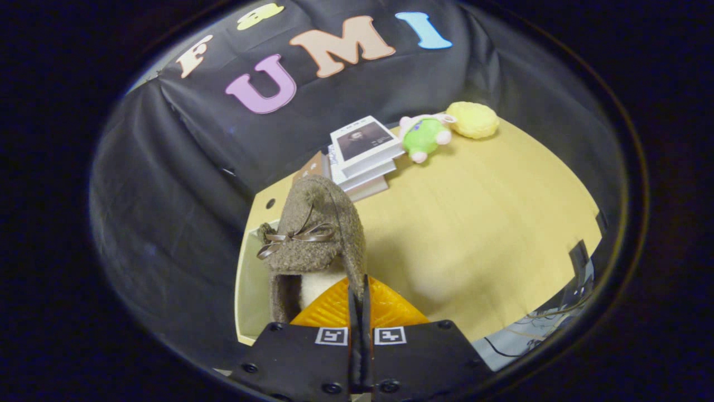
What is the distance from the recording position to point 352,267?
0.129 meters

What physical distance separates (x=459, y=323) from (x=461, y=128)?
575 millimetres

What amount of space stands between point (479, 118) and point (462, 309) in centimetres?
56.4

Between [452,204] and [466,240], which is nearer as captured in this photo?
[466,240]

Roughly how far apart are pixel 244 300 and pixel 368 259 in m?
0.274

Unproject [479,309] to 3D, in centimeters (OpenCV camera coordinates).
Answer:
(21.4, 21.1, 23.0)

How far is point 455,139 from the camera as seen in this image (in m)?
0.491

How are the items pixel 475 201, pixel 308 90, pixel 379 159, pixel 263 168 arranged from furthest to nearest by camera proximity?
1. pixel 263 168
2. pixel 308 90
3. pixel 379 159
4. pixel 475 201

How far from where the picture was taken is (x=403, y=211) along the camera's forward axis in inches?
16.60

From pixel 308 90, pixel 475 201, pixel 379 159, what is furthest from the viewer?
pixel 308 90

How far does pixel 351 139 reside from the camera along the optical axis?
0.516 metres

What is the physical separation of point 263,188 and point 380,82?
2.860ft

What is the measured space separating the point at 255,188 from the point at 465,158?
102.8 cm

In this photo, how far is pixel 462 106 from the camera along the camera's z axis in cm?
44.4

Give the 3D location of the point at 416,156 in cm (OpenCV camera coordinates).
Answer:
(14.7, -15.7, 45.5)

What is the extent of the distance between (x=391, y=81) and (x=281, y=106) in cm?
49.9

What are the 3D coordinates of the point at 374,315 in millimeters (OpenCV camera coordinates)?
(7, 70, 88)

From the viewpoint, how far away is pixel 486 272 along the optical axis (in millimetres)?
265

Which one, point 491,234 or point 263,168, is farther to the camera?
point 263,168

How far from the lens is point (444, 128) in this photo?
40.4 cm

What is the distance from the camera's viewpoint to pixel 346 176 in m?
0.450

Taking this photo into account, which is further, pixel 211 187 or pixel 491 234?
pixel 211 187

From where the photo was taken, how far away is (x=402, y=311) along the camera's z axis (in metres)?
0.088
